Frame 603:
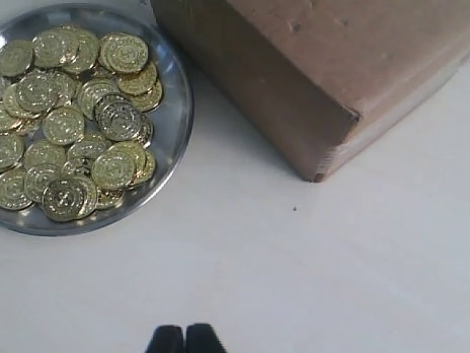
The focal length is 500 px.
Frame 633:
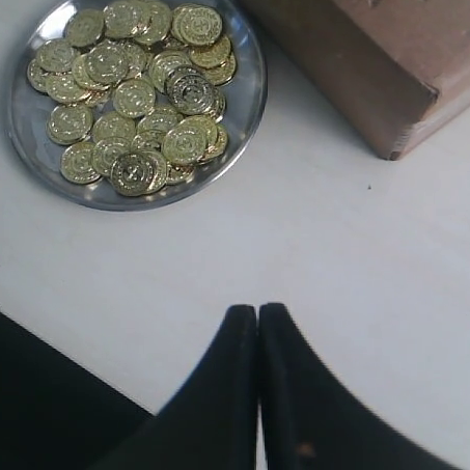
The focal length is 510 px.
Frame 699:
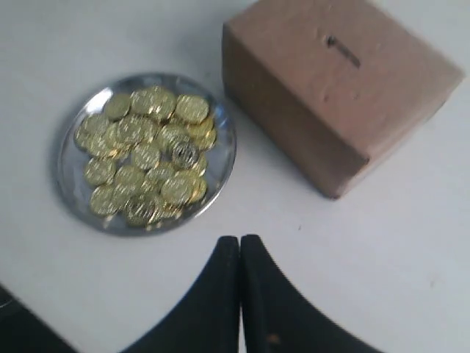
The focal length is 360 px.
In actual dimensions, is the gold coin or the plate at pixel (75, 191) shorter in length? the gold coin
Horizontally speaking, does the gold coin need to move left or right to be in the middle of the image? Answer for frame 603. right
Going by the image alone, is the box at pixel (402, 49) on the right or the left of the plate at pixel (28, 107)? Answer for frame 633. right
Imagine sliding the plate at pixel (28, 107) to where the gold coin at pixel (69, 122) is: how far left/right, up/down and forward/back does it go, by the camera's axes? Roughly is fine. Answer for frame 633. 3cm to the right, 1cm down and 1cm back
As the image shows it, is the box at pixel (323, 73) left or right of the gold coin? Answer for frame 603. right
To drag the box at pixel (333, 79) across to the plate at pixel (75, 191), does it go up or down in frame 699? down
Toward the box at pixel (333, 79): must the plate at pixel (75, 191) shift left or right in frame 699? right
